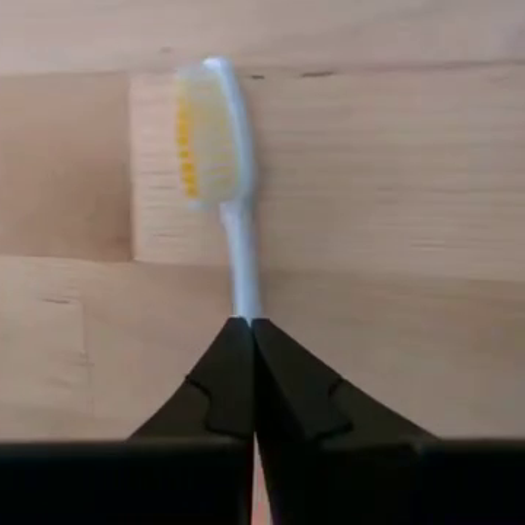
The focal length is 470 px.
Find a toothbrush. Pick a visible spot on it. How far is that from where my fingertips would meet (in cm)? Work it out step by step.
Where the fingertips would meet: at (255, 340), depth ≈ 10.9 cm
Toothbrush: at (213, 124), depth ≈ 10.7 cm
Ahead = object depth − fingertip depth = 10.7 − 10.9 = -0.2 cm
Right of the fingertips ≈ -1.0 cm
Down from the fingertips ≈ -4.9 cm
Straight-line distance = √(ahead² + right² + down²) = √((-0.2)² + (-1.0)² + (-4.9)²) = 5.0 cm
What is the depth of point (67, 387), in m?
0.14
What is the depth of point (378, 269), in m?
0.11
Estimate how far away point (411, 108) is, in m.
0.10
